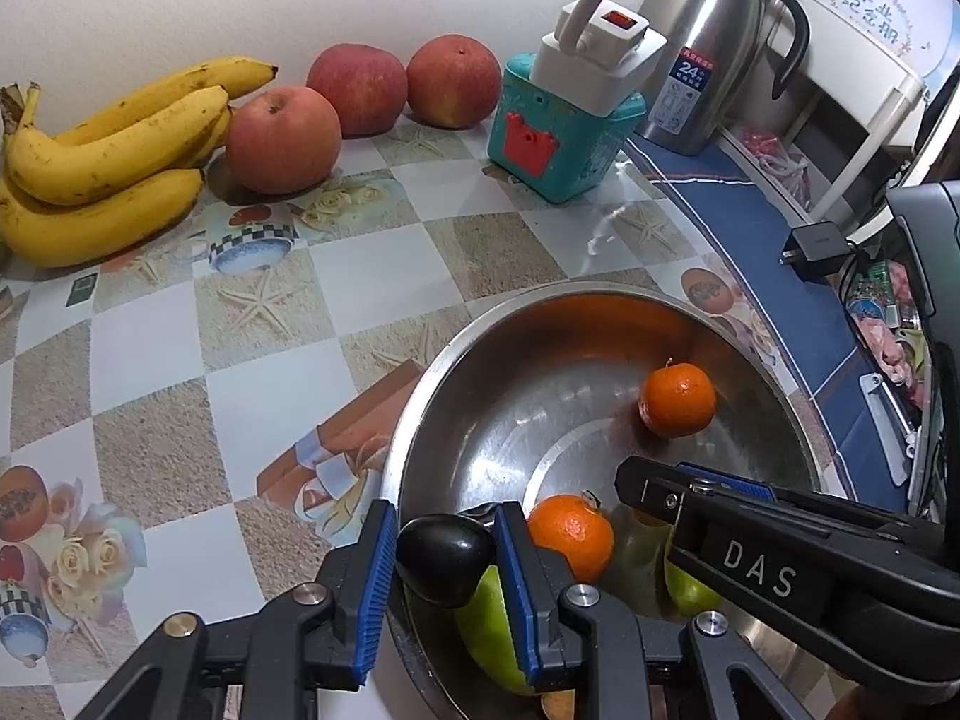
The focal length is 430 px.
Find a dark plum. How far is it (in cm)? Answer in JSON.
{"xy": [444, 558], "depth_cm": 10.9}
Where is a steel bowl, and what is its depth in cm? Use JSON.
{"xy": [575, 304], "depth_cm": 19.5}
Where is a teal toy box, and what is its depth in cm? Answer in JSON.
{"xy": [557, 134], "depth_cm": 22.2}
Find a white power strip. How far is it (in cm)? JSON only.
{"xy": [596, 60], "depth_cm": 15.7}
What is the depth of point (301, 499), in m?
0.17
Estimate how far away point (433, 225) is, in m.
0.24
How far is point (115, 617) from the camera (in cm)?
13.2
